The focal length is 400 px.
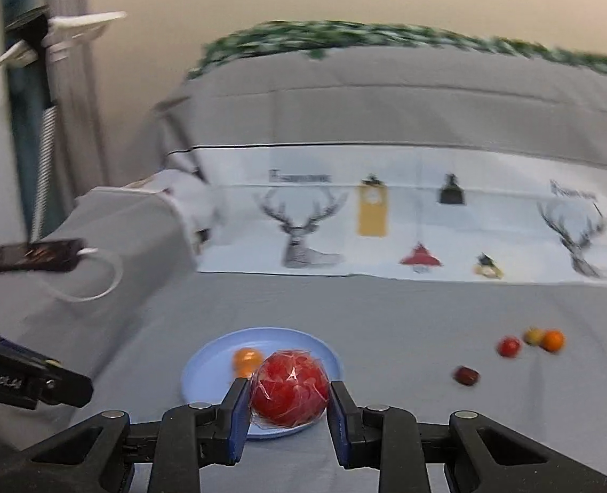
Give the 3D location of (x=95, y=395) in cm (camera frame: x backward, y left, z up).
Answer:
(-45.8, 28.1, -19.5)

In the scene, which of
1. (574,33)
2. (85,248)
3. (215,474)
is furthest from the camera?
(574,33)

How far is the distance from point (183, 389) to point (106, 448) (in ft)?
1.341

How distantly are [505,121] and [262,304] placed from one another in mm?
630

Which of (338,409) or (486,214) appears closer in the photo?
(338,409)

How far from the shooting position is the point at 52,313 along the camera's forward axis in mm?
422

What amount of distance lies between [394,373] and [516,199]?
0.506 metres

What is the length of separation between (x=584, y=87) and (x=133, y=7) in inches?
48.60

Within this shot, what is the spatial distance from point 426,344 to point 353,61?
610mm

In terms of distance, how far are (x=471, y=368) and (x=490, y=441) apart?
46.9cm

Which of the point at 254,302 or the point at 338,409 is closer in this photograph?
the point at 338,409

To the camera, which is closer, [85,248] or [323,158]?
[85,248]

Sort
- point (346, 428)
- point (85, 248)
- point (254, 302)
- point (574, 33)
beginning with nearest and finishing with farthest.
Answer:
point (346, 428) < point (85, 248) < point (254, 302) < point (574, 33)

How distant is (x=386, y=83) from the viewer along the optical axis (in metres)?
0.796

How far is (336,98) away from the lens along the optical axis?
2.702 feet

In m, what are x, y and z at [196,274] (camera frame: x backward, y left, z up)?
(-0.774, 0.214, -0.054)

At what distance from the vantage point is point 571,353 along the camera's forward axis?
487mm

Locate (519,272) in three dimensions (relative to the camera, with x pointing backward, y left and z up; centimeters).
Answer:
(-71.3, -43.2, -4.1)

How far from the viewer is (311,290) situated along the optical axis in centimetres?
70.9

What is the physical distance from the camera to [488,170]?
770 mm

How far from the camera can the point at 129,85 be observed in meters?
1.090

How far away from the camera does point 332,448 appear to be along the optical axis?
38.5 cm

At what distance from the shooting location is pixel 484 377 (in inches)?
18.48
